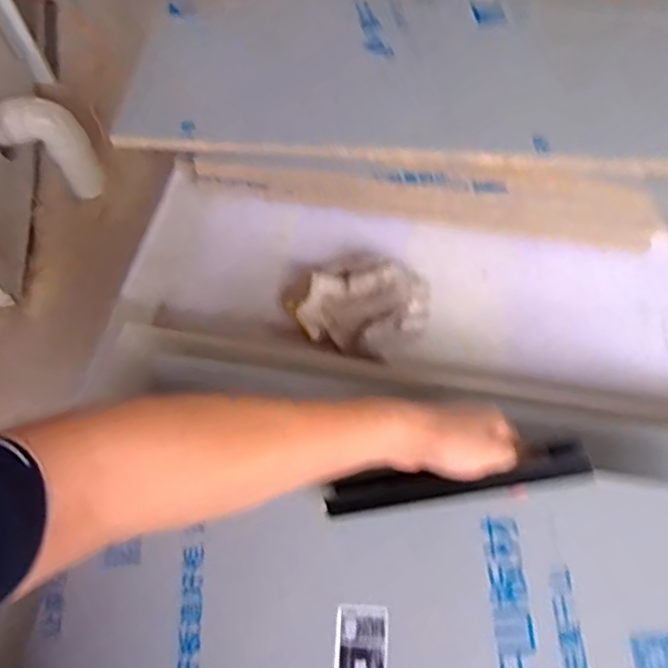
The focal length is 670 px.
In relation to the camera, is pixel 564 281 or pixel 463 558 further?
pixel 564 281

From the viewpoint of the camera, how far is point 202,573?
56.2 centimetres

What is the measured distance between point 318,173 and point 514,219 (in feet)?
0.85

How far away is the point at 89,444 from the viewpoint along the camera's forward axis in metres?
0.36

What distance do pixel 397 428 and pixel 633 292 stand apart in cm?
47.4

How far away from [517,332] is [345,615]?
0.41 meters

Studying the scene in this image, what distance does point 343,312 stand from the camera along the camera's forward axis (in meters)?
0.79

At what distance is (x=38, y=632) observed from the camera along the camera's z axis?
1.848ft

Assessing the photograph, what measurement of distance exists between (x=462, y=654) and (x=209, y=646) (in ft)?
0.66

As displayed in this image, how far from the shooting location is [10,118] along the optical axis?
5.668 ft

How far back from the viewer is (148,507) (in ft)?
1.28

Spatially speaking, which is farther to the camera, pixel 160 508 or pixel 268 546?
pixel 268 546

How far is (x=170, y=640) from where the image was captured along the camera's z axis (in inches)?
21.32

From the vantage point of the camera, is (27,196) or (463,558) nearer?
(463,558)

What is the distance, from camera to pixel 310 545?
562 millimetres

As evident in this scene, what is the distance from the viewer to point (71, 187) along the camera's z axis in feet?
6.28

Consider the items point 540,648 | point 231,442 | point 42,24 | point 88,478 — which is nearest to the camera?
point 88,478

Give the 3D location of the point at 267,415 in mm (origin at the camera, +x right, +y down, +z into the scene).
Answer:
(-42, 52, 423)

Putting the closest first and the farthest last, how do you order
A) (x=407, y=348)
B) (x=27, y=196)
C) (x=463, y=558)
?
(x=463, y=558) < (x=407, y=348) < (x=27, y=196)

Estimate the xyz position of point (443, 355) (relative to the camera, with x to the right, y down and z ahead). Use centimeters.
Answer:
(13.1, 2.6, 79.3)

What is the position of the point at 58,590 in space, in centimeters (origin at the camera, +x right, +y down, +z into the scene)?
(-24.0, 22.3, 58.0)

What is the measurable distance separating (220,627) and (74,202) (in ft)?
5.42

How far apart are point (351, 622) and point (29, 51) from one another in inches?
75.02
